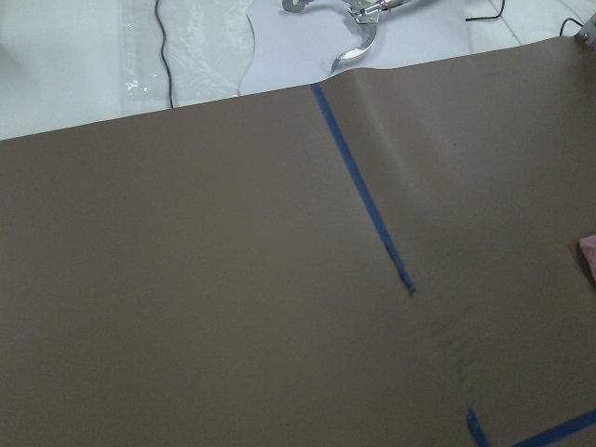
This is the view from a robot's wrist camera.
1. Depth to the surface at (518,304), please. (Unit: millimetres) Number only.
402
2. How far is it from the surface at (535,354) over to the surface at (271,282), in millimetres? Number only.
242
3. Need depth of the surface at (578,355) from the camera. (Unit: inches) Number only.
15.2
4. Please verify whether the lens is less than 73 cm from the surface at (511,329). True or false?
true
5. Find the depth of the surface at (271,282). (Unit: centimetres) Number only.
38.5
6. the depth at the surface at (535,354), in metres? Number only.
0.383
